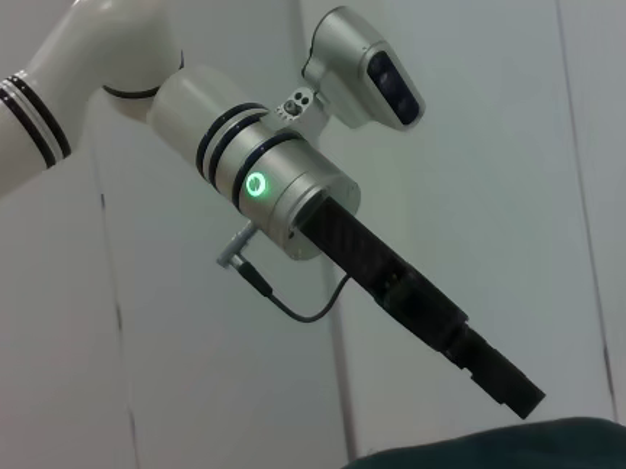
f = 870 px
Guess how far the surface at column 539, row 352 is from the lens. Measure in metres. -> 0.862 metres
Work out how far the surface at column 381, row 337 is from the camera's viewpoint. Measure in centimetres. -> 130.9 centimetres
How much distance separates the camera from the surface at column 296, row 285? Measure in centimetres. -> 154.1 centimetres
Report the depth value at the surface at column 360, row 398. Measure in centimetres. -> 145.2 centimetres
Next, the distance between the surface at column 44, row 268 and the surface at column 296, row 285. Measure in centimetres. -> 41.5 centimetres
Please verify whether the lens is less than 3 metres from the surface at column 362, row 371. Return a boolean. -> true
